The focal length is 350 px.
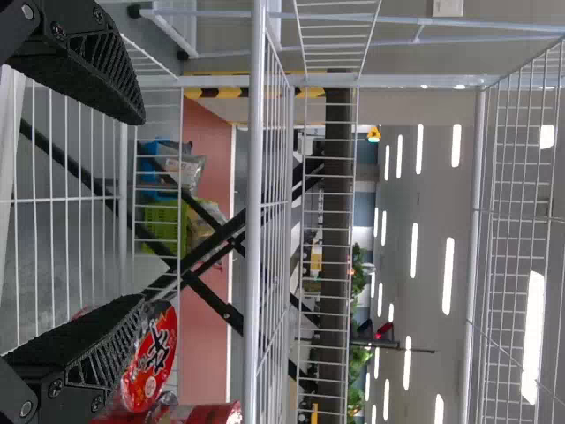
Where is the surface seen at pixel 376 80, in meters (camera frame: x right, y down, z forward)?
(0.137, -0.185, 0.499)

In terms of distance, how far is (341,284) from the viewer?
0.56 m

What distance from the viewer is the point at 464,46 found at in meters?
1.41

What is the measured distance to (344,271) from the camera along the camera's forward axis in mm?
559

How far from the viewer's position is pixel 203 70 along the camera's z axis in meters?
1.59

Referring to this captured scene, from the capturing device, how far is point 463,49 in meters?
1.41

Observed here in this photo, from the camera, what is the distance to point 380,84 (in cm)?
50.0

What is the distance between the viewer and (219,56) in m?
1.58

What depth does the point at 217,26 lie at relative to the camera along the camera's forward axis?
5.155 ft

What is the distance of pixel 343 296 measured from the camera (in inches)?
22.08
